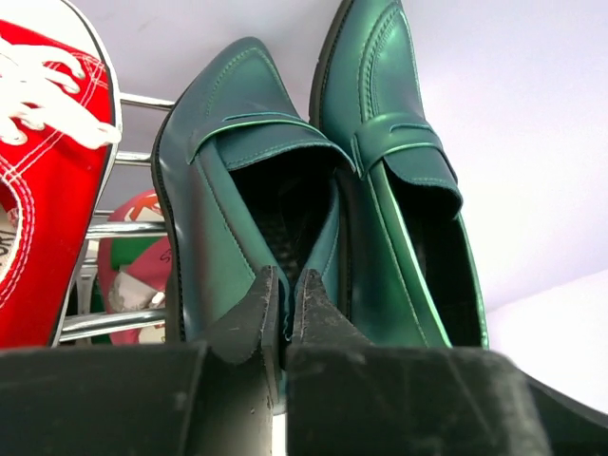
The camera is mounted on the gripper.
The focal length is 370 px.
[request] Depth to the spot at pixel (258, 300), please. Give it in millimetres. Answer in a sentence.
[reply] The z-distance from the camera to the spot at pixel (258, 300) is 104 millimetres.
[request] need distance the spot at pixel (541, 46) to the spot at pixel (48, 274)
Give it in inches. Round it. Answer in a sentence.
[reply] distance from the spot at pixel (541, 46) to the spot at pixel (48, 274) is roughly 17 inches
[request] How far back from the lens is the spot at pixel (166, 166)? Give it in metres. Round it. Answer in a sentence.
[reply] The camera is separated from the spot at pixel (166, 166) by 0.21 metres.
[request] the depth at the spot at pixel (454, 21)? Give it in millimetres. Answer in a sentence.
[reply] From the viewpoint of this photo, the spot at pixel (454, 21) is 326 millimetres away.
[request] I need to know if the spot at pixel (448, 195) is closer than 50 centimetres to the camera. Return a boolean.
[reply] True
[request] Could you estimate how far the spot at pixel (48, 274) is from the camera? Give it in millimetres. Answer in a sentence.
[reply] From where the picture was taken, the spot at pixel (48, 274) is about 144 millimetres away.
